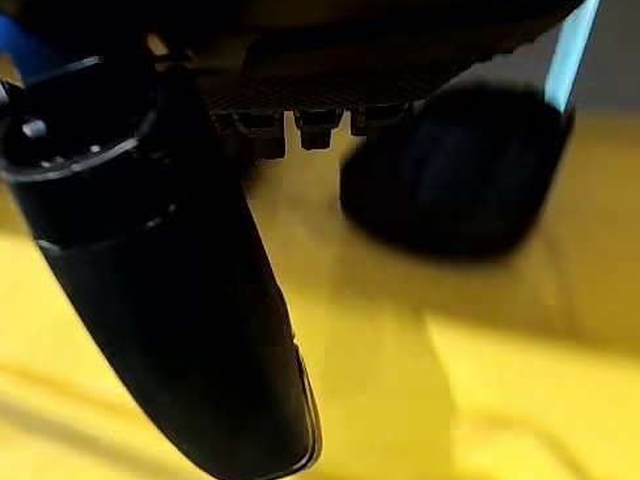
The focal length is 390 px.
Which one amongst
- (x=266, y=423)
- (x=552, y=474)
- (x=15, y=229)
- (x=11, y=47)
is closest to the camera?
(x=11, y=47)

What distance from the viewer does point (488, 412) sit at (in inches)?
7.67

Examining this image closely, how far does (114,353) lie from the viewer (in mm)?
70

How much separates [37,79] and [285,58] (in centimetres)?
3.7

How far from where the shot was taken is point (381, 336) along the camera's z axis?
231 millimetres

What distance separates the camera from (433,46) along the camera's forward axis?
0.062m

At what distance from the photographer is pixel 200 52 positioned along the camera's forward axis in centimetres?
6.0

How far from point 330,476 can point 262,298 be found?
0.448 ft

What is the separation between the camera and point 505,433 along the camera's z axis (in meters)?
0.187

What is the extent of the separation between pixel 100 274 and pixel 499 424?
0.193 m

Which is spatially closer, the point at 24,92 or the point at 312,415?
the point at 24,92

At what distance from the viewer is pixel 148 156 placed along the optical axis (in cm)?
5.6

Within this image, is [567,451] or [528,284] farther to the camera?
[528,284]

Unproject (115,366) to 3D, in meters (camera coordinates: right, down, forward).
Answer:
(-0.039, 0.024, 0.073)

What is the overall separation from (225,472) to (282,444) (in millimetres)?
15

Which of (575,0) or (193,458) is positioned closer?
(575,0)

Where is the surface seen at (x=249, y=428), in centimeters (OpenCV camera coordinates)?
(-1.5, 4.0, 8.3)

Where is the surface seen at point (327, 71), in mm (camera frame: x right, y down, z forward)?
(1, -28, 67)

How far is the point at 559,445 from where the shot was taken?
183 millimetres

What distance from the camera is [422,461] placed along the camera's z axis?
0.180 meters

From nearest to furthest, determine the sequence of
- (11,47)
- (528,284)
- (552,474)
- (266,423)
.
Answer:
1. (11,47)
2. (266,423)
3. (552,474)
4. (528,284)

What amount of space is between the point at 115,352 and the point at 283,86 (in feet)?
0.186
